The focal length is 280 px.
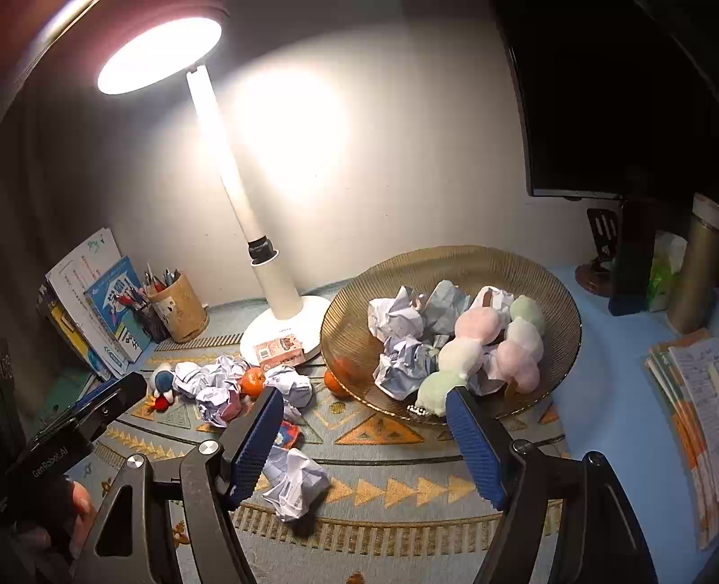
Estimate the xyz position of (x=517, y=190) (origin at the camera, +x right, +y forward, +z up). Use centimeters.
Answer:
(22.4, 32.6, 18.7)

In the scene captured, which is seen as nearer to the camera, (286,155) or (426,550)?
(426,550)

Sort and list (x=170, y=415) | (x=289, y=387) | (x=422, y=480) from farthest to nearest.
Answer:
(x=170, y=415) > (x=289, y=387) > (x=422, y=480)

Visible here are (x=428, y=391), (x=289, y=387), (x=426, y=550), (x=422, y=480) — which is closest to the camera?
(x=426, y=550)

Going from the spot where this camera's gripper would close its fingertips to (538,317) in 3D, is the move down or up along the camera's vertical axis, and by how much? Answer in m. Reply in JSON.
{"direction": "up", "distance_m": 0.037}

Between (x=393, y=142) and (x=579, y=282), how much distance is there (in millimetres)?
354

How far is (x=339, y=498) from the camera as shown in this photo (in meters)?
0.207

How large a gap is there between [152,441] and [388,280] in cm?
42.4

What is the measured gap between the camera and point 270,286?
385 millimetres

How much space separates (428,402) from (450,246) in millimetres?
222

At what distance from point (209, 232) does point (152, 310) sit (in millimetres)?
242

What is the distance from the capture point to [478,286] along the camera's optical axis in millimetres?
353

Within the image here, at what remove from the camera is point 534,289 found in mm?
286

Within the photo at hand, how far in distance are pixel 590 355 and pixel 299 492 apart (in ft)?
1.111

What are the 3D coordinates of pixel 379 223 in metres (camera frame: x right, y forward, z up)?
(0.025, 0.395, 0.141)

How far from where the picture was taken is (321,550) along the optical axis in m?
0.167

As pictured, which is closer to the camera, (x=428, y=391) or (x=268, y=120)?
(x=428, y=391)

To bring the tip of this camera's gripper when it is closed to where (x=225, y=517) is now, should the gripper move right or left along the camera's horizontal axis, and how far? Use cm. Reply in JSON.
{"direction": "left", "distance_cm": 3.4}

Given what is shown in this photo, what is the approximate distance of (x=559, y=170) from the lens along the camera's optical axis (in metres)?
0.209

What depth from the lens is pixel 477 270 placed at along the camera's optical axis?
350 mm

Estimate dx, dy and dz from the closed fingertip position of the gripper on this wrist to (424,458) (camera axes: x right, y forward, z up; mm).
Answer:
(54, 91, -89)

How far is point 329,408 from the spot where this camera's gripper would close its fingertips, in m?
0.177

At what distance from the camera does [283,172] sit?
358mm

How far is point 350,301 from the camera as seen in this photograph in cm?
34.1

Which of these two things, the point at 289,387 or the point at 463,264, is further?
the point at 463,264

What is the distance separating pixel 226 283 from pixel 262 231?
19.9cm

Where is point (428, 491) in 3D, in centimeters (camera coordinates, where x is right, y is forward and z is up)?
(5.5, 19.5, -14.4)
